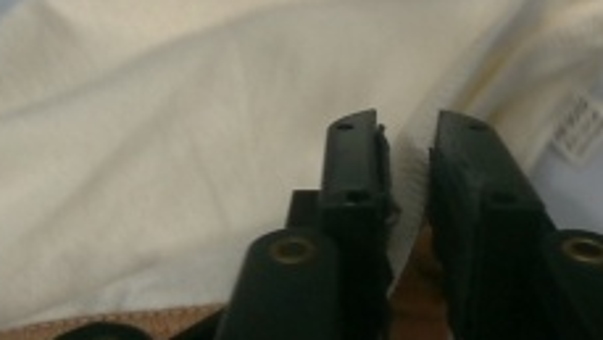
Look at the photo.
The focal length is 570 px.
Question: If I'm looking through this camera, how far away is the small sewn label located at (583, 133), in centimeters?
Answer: 13.8 cm

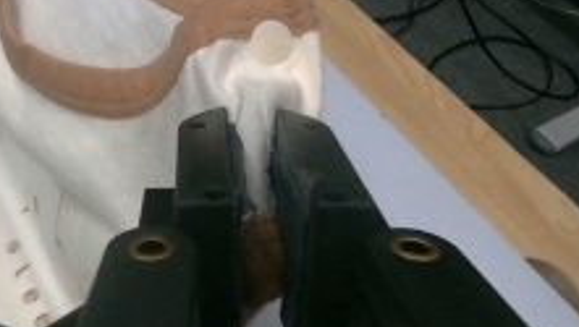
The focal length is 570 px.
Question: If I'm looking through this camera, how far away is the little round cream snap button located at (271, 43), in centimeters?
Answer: 12.2 cm

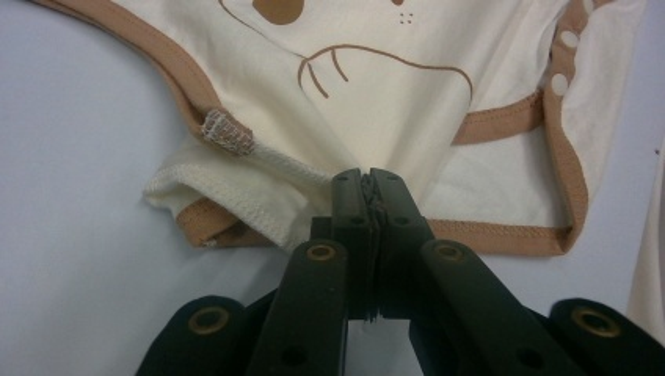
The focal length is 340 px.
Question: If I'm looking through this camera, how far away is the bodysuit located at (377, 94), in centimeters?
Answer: 13.2 cm

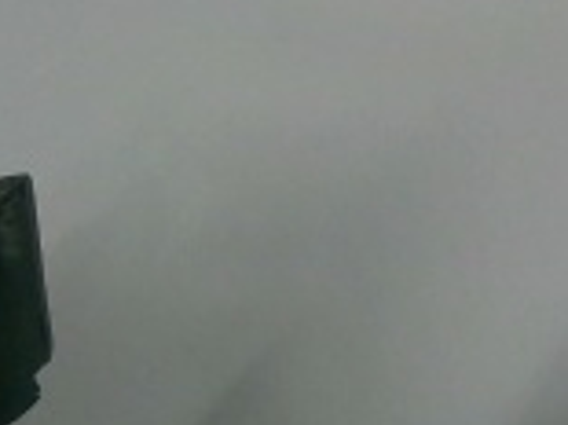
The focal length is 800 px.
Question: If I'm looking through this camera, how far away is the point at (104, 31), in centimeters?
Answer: 16.3 cm

